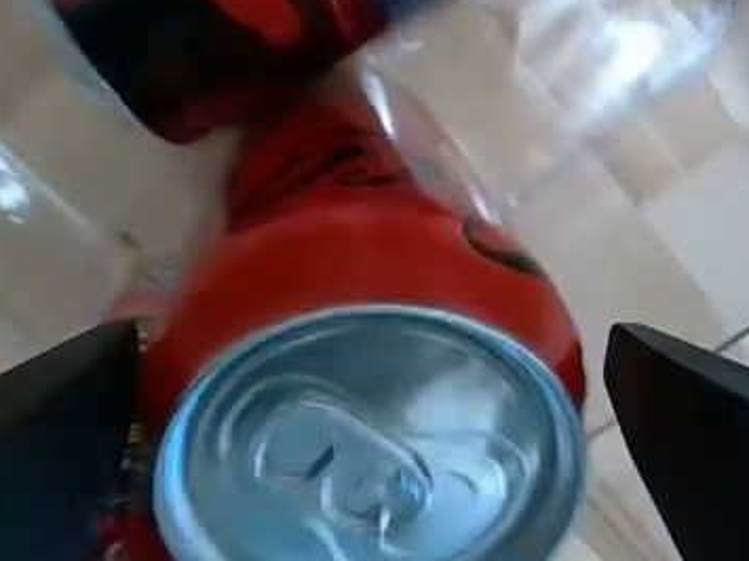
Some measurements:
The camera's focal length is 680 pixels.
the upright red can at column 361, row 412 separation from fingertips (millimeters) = 22
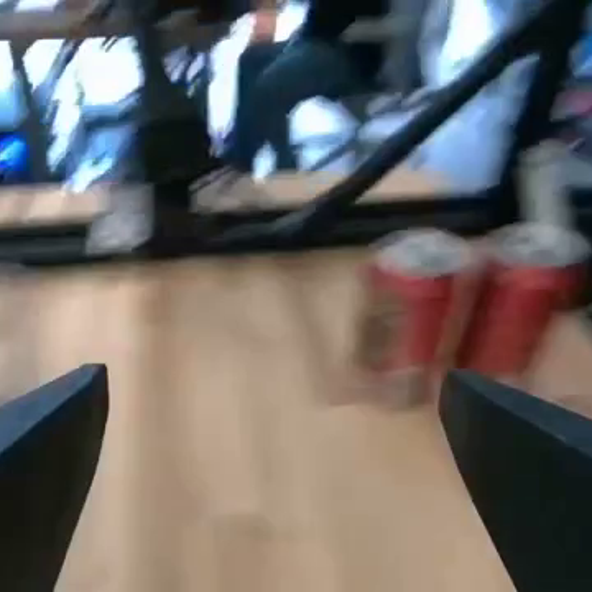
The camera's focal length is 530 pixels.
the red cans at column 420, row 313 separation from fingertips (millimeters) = 260
